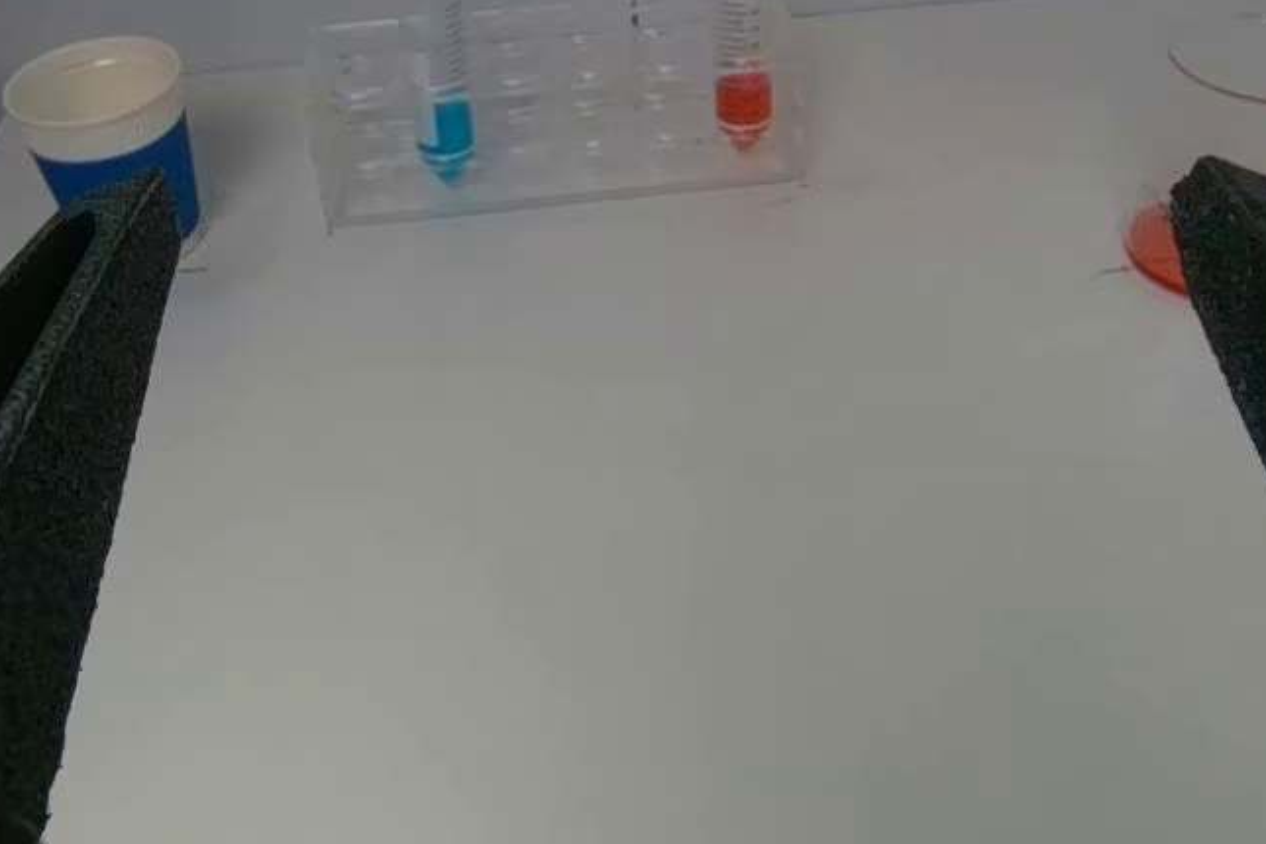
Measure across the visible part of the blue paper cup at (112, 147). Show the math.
True span ≈ 6.5 cm
Edge pixels: (37, 159), (188, 137)
Span in pixels = √((188 - 37)² + (159 - 137)²) = 153 px
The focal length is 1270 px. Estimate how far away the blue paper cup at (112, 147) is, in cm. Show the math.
Distance from the camera = focal length × true span / span in pixels = 1270 × 6.5 / 153 = 54.0 cm
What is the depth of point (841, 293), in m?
0.572
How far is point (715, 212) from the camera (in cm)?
62.6
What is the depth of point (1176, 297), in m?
0.560
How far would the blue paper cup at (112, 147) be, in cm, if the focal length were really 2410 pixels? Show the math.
Distance from the camera = focal length × true span / span in pixels = 2410 × 6.5 / 153 = 102.4 cm
